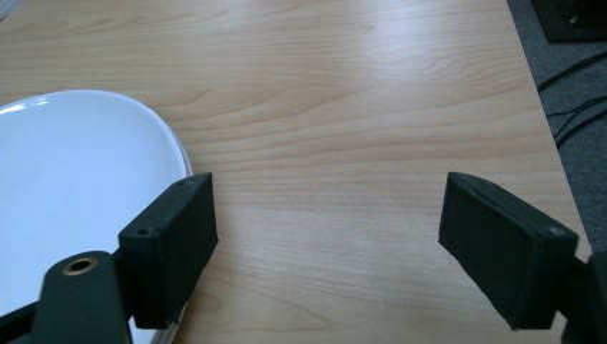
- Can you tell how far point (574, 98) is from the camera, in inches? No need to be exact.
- Maybe 39 in.
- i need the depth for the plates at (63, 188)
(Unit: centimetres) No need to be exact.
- That's 18 cm.
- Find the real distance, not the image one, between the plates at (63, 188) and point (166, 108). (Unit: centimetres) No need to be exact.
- Roughly 8 cm in a straight line.
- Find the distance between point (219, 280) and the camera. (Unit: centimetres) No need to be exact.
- About 14 cm.
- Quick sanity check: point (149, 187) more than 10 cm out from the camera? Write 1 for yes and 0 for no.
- 1
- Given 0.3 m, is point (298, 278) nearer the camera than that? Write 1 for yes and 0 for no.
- 1
